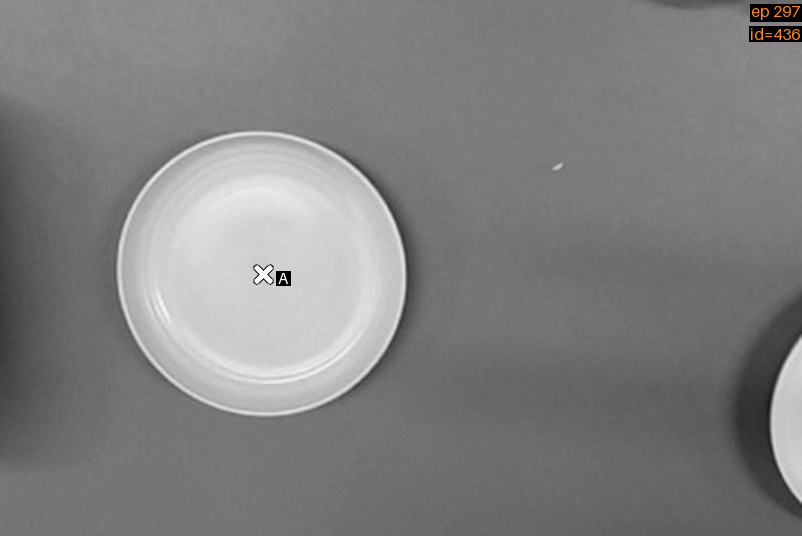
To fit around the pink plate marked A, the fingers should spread 202 millimetres.
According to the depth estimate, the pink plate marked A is 616 millimetres from the camera.
